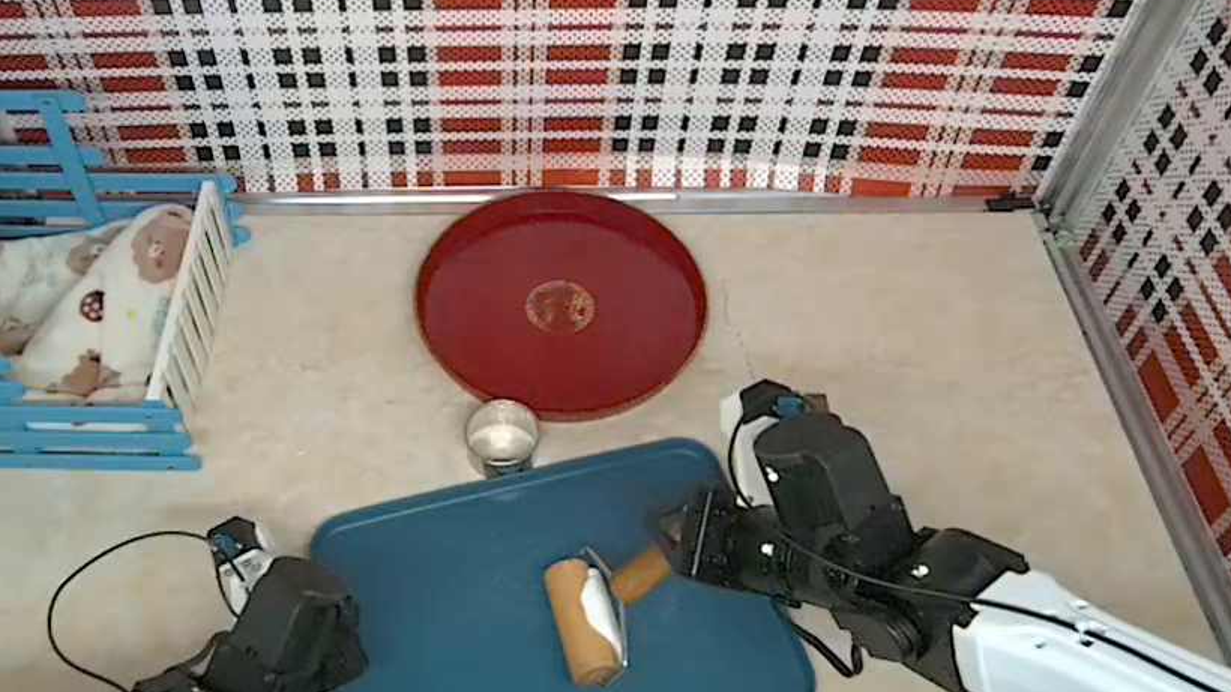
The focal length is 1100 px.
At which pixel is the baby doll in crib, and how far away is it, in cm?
(78, 314), 105.5 cm
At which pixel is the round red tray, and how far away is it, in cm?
(563, 305), 114.2 cm
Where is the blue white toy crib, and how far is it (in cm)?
(2, 164), 119.0 cm
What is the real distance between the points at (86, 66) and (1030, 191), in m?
1.064
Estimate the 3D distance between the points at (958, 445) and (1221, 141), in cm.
36.6
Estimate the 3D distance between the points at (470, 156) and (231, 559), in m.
0.610
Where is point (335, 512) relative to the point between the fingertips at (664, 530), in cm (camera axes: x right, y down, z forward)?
-27.4, 1.0, 12.9
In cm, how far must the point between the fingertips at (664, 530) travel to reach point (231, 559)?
32.8
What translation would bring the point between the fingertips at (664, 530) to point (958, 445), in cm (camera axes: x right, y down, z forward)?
31.2, -4.1, 19.8
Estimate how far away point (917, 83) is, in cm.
117.7
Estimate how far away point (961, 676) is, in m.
0.589
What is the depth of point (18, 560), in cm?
98.1
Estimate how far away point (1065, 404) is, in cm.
106.8
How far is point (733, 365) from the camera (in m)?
1.103
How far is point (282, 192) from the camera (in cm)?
128.6
